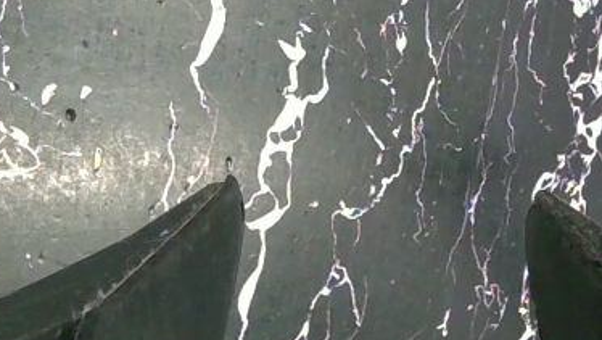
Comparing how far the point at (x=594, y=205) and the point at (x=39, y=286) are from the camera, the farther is the point at (x=594, y=205).
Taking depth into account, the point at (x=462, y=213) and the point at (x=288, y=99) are 13.2 centimetres apart.
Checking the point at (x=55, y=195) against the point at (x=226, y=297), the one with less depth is the point at (x=226, y=297).
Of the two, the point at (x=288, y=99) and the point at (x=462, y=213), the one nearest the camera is the point at (x=288, y=99).
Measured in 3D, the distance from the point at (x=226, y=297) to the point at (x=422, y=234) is 22.8 centimetres.
